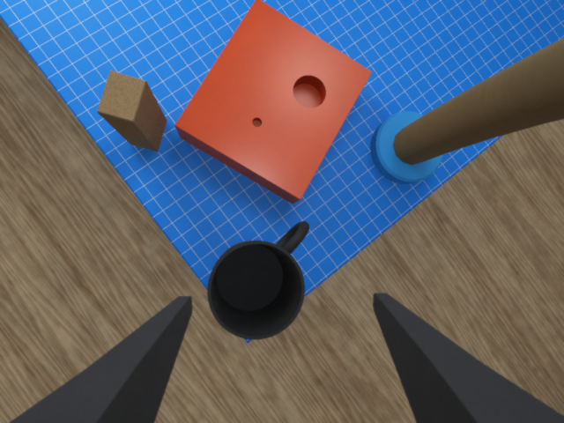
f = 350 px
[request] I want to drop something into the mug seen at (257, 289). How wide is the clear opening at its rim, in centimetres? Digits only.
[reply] 7.9
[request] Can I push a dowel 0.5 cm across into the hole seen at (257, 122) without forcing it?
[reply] yes
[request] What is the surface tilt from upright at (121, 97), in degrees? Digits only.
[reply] 90
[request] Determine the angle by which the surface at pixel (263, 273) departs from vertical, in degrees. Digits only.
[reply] 90
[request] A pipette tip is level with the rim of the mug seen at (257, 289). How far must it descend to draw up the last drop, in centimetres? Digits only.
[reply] 10.2
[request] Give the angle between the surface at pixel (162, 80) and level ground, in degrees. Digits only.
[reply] 0
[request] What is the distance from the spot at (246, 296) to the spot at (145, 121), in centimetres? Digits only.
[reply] 21.5
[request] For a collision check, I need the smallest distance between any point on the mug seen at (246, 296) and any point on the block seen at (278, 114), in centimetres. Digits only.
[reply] 2.4
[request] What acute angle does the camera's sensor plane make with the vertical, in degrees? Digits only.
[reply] 80
